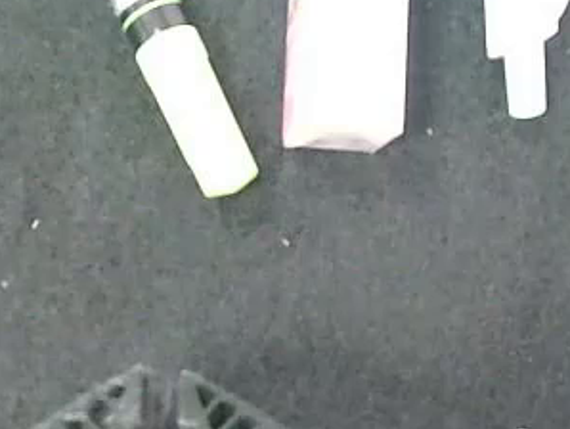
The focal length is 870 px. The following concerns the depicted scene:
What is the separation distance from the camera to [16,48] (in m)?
0.143

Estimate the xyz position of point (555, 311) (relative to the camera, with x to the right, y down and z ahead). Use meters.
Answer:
(0.043, 0.016, 0.143)

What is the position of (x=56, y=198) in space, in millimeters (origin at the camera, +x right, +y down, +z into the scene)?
(-38, -3, 140)

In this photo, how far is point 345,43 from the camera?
129 mm

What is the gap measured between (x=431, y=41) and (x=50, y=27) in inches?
2.48

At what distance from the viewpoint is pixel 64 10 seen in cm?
14.4

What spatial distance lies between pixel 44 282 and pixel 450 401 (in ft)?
0.224

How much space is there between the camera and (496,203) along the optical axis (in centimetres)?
14.4

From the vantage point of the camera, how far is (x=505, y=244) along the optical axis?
143mm

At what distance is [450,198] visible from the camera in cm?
14.4

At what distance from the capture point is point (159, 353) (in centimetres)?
13.8

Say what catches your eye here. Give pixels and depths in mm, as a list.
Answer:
- green-capped pen (190, 100): 135 mm

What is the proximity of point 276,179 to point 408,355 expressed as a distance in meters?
0.036

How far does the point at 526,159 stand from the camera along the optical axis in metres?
0.145
